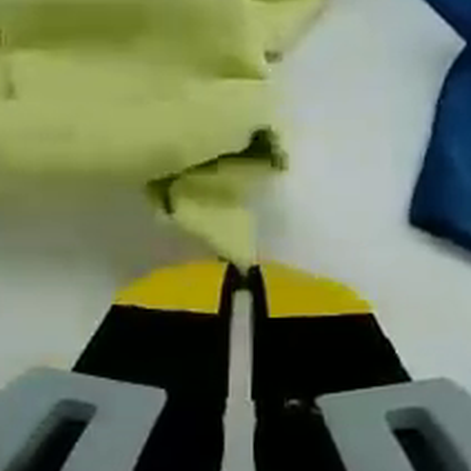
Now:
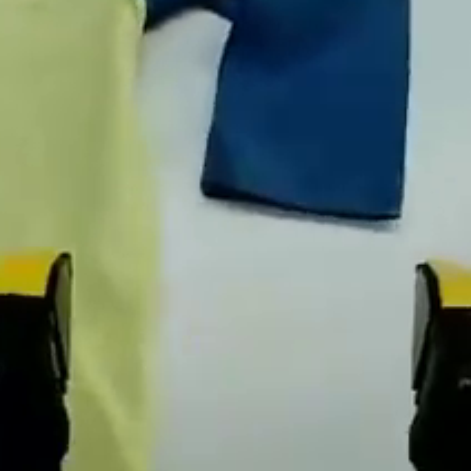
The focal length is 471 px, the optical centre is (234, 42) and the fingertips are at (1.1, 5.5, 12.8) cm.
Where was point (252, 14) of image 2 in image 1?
out of view
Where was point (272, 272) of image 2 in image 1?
[467, 329]
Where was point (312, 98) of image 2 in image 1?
out of view
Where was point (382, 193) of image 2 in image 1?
out of view
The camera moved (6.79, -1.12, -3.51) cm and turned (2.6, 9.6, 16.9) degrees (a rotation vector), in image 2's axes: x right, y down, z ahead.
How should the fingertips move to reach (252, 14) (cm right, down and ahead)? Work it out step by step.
Same point in image 1: out of view, so can't triangulate
Depth ≈ 25.6 cm
Right of the camera = (x − centre x) × depth ÷ focal length = (252 − 234) × 25.6 ÷ 471 = 1.0 cm
Down from the camera = (y − centre y) × depth ÷ focal length = (14 − 42) × 25.6 ÷ 471 = -1.5 cm
From the fingertips = (right, down, depth) − fingertips = (1.0, -1.5, 25.6) − (1.1, 5.5, 12.8) = (-0.1, -7.0, 12.8) cm
Between the fingers? no
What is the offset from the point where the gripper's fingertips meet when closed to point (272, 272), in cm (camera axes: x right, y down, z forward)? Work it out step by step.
Same point in image 1: (467, 329)
Lens distortion: too large to triangulate
Depth ≈ 16.7 cm
Right of the camera ≈ 1.5 cm
Down from the camera ≈ 8.9 cm
From the fingertips = (right, down, depth) − fingertips = (1.5, 8.9, 16.7) − (1.1, 5.5, 12.8) = (0.4, 3.4, 3.9) cm
Between the fingers? no
